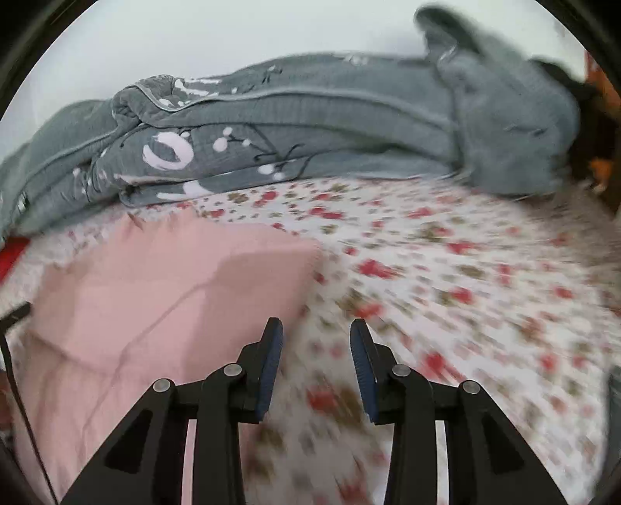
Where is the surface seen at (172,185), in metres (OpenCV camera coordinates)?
(-0.227, -0.124, 0.314)

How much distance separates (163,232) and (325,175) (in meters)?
0.235

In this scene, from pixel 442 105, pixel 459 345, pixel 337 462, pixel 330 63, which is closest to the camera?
pixel 337 462

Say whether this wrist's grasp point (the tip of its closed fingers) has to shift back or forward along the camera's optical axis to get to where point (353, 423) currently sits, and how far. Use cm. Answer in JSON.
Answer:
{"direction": "back", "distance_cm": 2.3}

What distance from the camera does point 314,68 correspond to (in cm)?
28.1

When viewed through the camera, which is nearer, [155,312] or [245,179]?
[155,312]

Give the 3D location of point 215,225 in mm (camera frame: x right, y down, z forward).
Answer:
(-117, -45, 260)

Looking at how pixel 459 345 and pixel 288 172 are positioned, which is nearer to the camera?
pixel 459 345

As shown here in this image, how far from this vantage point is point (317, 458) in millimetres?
93

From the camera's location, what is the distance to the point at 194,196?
0.317 metres

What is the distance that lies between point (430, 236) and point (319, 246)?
0.376 ft

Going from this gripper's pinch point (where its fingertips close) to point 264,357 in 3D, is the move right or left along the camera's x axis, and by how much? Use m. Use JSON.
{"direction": "left", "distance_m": 0.021}

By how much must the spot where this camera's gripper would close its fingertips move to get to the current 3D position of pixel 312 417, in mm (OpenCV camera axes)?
(-3, 47, -18)

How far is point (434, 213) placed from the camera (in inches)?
9.96

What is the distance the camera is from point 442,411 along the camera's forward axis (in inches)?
2.49

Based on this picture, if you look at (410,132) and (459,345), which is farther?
(410,132)

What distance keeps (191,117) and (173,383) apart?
0.360 metres

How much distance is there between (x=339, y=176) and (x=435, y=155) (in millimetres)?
156

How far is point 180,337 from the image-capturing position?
0.468 feet

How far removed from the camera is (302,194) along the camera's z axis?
294 mm

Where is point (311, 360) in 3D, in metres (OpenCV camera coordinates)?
(-0.003, 0.059, 0.139)

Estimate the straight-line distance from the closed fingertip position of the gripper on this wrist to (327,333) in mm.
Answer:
26

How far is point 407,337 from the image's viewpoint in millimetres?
143

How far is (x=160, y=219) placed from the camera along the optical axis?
0.295 meters

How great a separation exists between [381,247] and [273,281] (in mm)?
102

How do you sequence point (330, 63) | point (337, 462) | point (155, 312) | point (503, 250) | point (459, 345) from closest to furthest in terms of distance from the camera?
1. point (337, 462)
2. point (459, 345)
3. point (155, 312)
4. point (503, 250)
5. point (330, 63)

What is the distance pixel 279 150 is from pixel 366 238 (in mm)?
182
